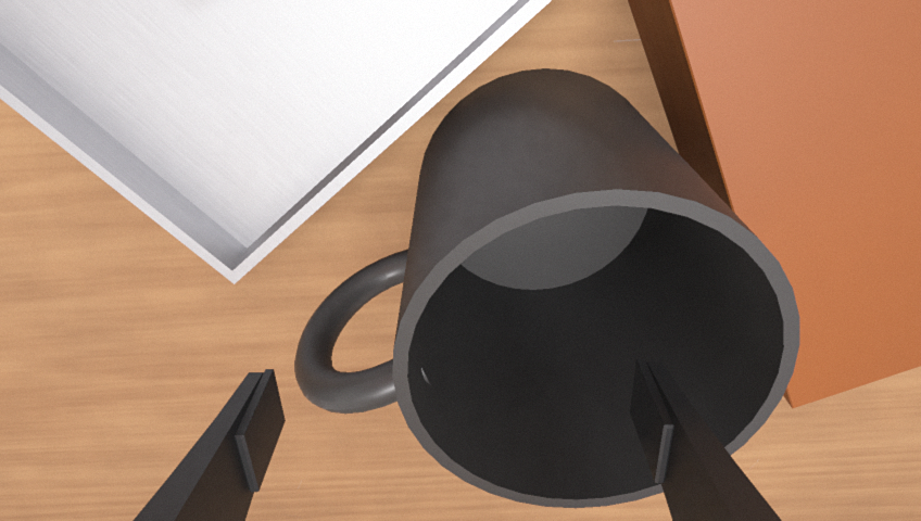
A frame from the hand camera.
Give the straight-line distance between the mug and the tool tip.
approximately 0.100 metres

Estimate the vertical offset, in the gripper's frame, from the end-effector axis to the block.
up 0.030 metres

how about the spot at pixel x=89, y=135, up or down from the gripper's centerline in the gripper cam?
up

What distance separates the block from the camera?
approximately 0.151 metres

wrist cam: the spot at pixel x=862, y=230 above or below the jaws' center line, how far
up 0.010 metres

